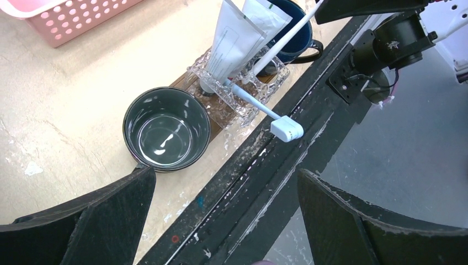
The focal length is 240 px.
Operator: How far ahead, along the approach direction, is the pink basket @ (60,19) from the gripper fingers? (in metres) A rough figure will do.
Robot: 0.22 metres.
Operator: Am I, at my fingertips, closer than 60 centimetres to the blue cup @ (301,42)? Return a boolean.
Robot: True
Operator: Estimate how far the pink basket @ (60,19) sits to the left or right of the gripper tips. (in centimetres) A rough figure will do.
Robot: 21 centimetres to the left.
